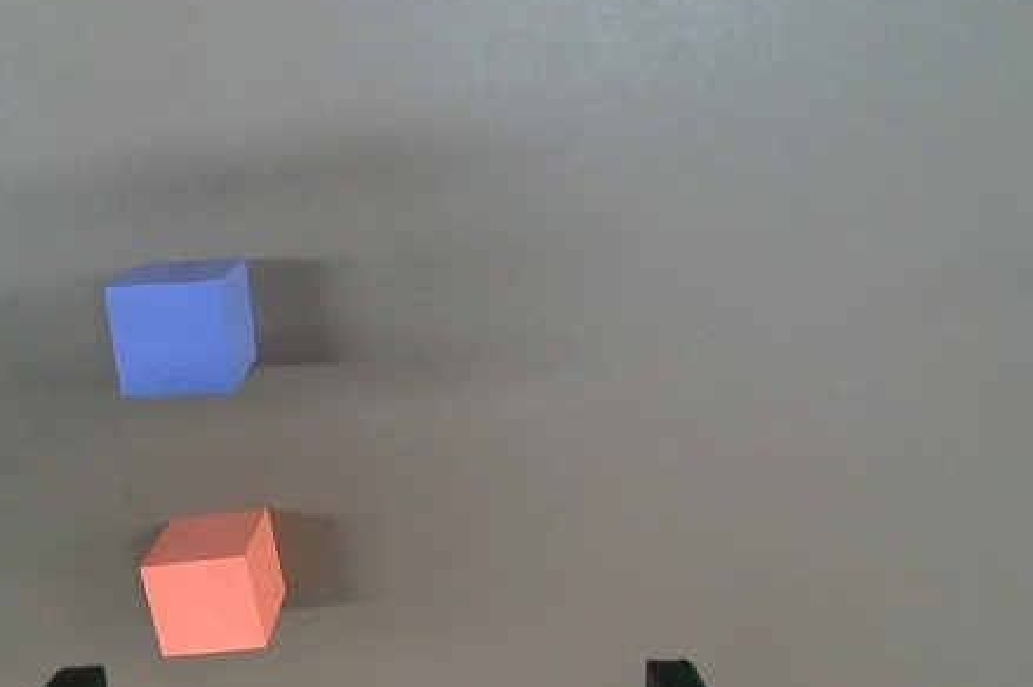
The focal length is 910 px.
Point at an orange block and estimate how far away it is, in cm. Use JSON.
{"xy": [210, 572], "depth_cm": 51.4}
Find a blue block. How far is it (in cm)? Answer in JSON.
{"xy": [180, 314], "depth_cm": 46.6}
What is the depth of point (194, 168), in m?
0.505
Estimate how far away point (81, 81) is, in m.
0.493
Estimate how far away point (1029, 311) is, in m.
0.511
